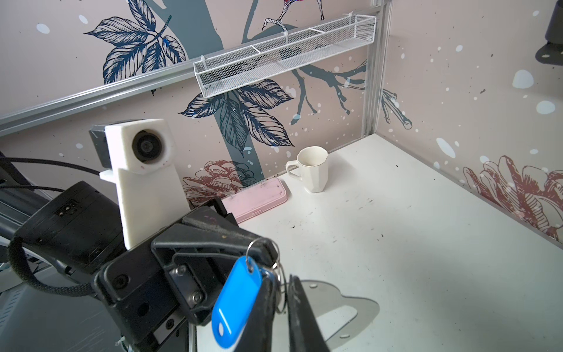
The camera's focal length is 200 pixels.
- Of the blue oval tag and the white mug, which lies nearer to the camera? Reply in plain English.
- Comparing the blue oval tag with the white mug, the nearer to the camera is the blue oval tag.
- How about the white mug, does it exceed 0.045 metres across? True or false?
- true
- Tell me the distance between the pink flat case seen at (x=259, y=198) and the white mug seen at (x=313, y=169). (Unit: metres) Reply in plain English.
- The vector from the pink flat case to the white mug has a length of 0.183 metres.
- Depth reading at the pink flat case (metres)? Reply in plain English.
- The scene depth at the pink flat case is 0.588 metres.
